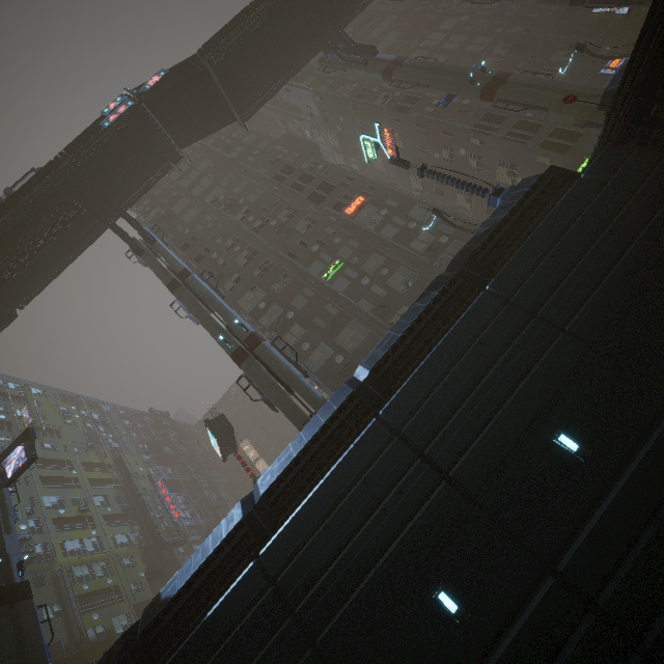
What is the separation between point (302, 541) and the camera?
10.5m

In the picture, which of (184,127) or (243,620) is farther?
(184,127)

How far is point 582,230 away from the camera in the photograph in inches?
465

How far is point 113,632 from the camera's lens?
3106cm

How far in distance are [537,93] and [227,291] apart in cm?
2677

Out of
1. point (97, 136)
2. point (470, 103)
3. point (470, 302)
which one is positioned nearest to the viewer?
point (470, 302)

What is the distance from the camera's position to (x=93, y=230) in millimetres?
28125

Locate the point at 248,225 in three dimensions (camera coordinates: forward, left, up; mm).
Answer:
(33062, 8317, 10590)

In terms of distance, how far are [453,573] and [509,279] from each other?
944 centimetres

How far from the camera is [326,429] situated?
12336 mm

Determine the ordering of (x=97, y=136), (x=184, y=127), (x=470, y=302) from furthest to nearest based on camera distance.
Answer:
1. (x=184, y=127)
2. (x=97, y=136)
3. (x=470, y=302)

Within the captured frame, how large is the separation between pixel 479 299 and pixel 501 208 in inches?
203

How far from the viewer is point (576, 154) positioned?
25219 mm

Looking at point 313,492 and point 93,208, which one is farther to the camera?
point 93,208

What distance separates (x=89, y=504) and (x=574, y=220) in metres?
54.3

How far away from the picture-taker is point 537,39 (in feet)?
109

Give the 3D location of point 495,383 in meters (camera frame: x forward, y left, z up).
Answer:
(10.61, -5.22, -1.64)

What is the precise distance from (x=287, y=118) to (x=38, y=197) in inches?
1317

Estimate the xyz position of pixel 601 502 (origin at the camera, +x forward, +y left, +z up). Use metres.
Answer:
(8.77, -7.11, -4.51)

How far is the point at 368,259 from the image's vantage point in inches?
1125

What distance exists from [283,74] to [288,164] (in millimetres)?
7911

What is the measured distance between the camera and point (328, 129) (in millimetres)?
43000

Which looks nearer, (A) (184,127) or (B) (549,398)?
(B) (549,398)
